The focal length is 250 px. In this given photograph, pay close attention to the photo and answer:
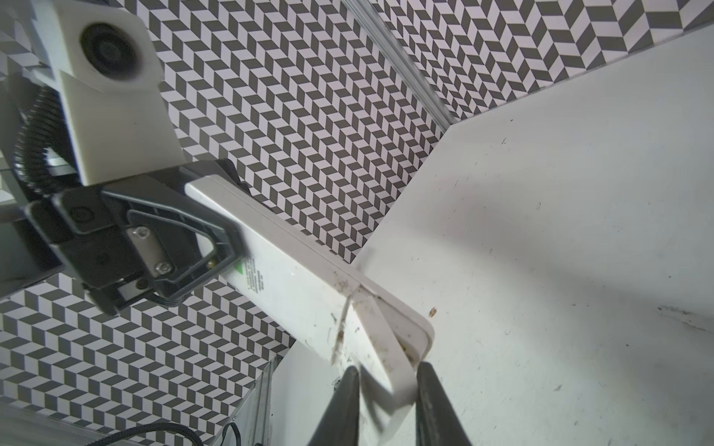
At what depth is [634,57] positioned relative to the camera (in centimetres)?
27.5

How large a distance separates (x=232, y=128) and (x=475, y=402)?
59.9 centimetres

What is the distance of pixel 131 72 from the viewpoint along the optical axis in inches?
5.29

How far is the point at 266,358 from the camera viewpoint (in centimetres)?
62.0

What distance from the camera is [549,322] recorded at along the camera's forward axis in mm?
189

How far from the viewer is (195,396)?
22.47 inches

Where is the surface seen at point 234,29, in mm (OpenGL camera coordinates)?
(-287, 380, -489)

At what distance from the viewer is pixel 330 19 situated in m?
0.549

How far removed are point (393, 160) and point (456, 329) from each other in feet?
1.617

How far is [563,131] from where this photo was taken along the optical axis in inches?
11.39

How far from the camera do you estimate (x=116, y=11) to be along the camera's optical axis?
0.125 metres

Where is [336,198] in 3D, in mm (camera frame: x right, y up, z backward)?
(-109, 86, -620)

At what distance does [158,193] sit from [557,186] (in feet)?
1.044

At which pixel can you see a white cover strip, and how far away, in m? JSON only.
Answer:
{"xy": [386, 348], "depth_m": 0.084}

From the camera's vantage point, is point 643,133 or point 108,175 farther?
point 643,133

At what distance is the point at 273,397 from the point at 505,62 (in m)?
0.742

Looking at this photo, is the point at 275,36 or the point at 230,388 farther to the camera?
the point at 230,388
